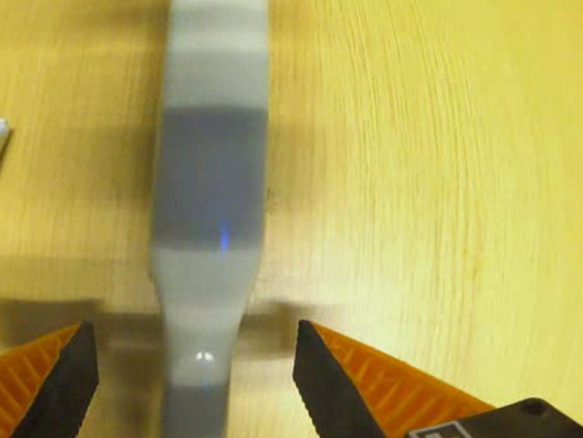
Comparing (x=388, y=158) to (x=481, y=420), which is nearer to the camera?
(x=481, y=420)

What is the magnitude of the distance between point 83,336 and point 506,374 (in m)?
0.210

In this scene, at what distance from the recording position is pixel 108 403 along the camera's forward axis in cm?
15.6

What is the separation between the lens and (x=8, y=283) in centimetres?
15.1

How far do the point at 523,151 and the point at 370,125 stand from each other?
0.318ft

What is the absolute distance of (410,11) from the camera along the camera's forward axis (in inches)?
7.97

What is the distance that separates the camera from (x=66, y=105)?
16.2 centimetres

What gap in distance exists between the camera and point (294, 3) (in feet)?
0.619

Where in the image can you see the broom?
(205, 220)

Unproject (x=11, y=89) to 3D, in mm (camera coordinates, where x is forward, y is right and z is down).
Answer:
(157, -130, -68)

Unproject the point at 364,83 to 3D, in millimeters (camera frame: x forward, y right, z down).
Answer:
(191, 38, -72)

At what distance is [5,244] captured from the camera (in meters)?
0.152

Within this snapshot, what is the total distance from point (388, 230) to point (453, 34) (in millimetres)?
132

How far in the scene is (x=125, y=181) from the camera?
16.6 cm

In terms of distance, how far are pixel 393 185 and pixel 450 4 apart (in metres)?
0.135

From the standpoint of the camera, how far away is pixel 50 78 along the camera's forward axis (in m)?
0.161

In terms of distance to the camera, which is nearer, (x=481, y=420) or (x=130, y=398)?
(x=481, y=420)
